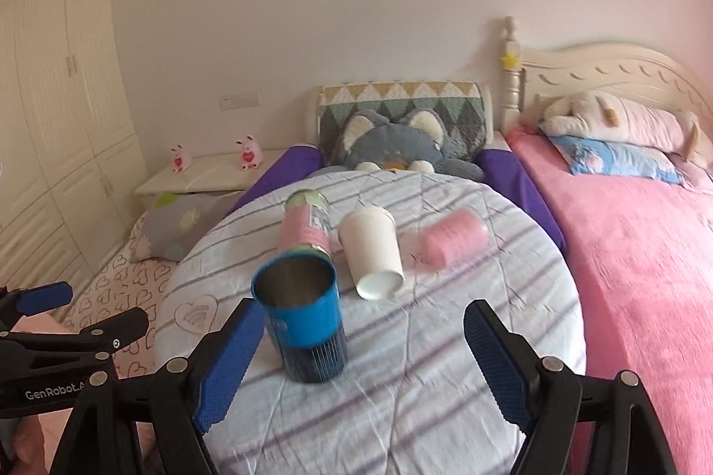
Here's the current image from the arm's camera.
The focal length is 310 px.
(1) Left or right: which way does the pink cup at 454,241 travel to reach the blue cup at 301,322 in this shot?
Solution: left
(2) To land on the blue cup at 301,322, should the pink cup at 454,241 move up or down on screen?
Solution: down
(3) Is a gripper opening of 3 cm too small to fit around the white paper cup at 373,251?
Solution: yep
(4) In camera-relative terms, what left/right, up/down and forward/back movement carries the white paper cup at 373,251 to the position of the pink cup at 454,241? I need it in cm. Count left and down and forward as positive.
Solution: [-9.3, -0.9, 0.7]
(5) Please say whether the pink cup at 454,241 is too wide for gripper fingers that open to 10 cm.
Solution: nope
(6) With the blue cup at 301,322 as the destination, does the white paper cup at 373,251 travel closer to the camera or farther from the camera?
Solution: closer
